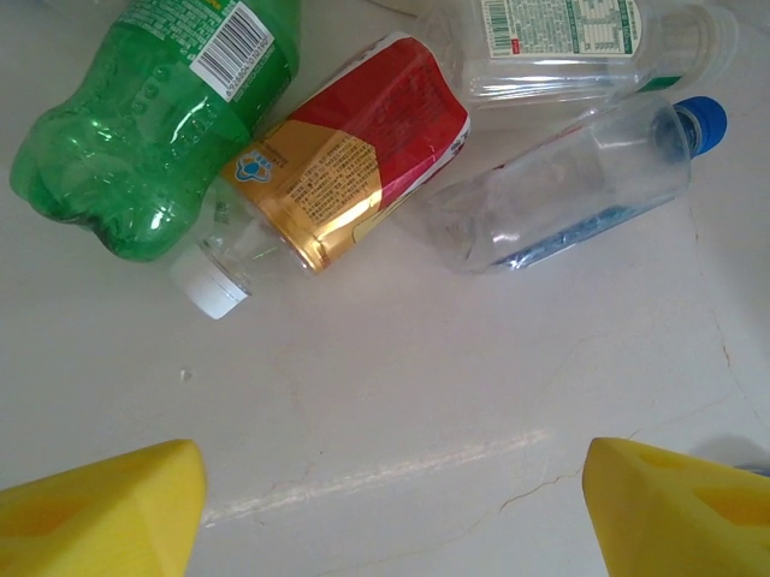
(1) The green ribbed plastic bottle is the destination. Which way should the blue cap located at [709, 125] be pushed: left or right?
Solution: left
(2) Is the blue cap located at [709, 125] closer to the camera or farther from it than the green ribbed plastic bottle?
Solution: farther
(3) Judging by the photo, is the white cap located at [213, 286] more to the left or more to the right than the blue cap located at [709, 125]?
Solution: left
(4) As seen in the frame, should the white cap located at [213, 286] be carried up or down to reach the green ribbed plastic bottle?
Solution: up
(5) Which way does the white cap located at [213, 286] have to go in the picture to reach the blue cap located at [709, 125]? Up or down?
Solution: up
